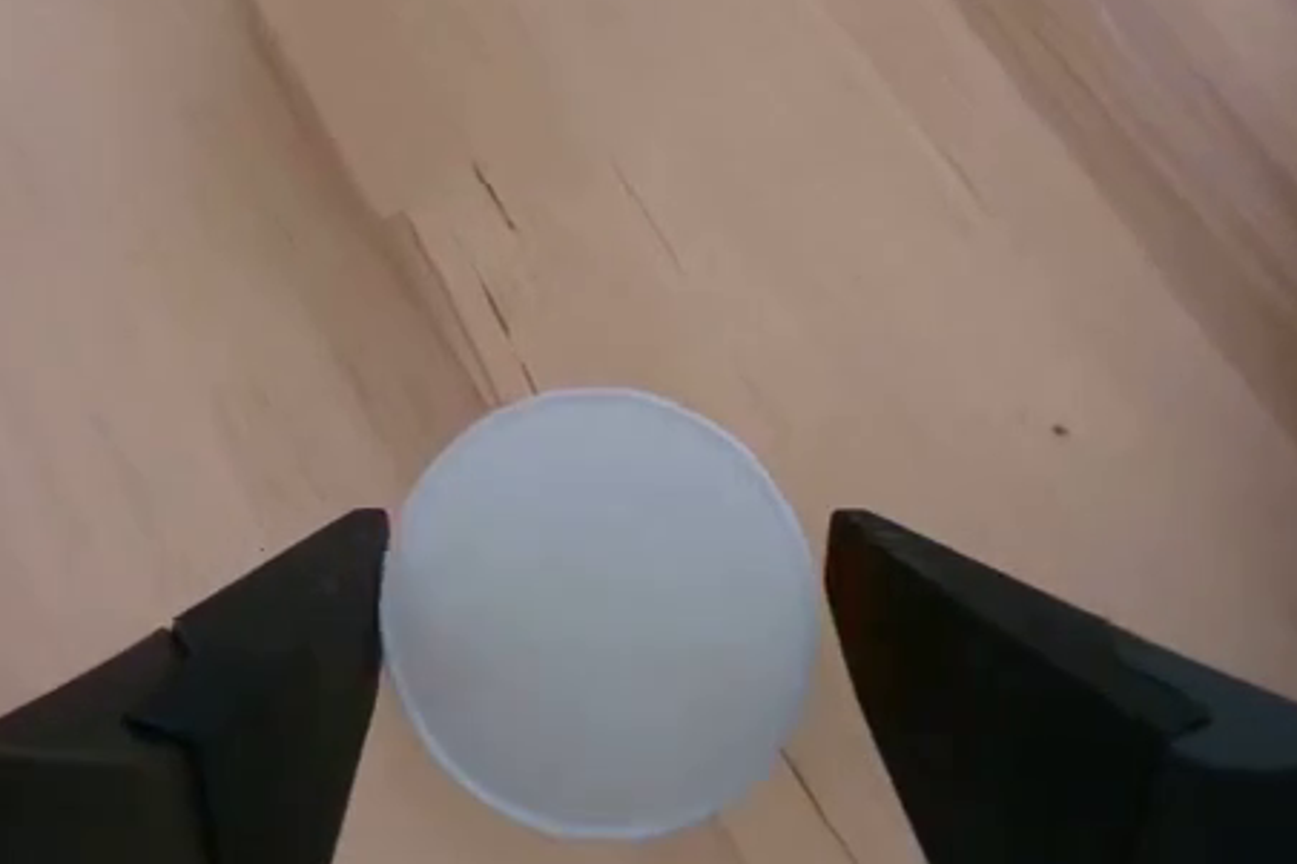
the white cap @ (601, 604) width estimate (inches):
1.7
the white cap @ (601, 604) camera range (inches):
3.7
